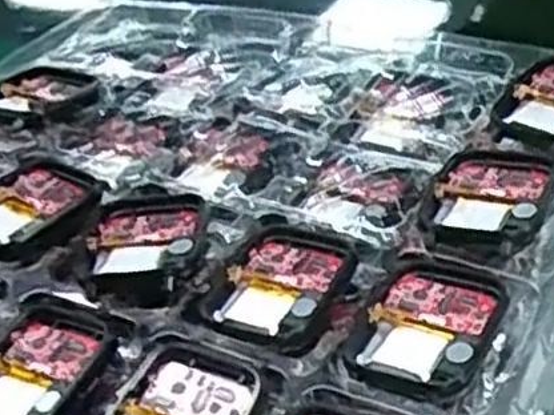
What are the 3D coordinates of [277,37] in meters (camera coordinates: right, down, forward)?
(0.001, -0.072, 0.398)

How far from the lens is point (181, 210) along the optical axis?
0.305 metres

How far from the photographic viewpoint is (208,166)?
34.8 centimetres

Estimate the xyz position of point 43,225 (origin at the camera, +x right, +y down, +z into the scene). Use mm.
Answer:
(-75, 6, 310)

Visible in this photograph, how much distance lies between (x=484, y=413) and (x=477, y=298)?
1.33 inches

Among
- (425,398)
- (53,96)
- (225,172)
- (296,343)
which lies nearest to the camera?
(425,398)

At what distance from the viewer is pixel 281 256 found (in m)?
0.288

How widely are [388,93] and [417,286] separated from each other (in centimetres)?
12.0

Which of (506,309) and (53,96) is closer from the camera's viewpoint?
(506,309)

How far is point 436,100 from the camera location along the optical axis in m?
0.353

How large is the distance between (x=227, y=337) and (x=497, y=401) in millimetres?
77

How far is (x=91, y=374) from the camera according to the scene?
26.2cm

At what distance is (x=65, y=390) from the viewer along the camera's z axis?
0.259 meters

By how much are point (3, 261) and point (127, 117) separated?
96mm

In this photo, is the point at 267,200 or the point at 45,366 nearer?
the point at 45,366

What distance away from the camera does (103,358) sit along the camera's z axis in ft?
0.873

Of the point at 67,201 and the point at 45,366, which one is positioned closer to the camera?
the point at 45,366

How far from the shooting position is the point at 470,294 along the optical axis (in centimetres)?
25.9

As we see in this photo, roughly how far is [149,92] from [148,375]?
17.3 centimetres

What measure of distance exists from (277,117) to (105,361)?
135mm

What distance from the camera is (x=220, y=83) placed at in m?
0.386

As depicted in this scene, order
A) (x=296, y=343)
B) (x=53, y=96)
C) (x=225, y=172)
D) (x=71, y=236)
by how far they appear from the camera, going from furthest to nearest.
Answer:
(x=53, y=96)
(x=225, y=172)
(x=71, y=236)
(x=296, y=343)

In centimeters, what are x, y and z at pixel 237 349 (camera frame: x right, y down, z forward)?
(-1.1, 3.9, 25.4)
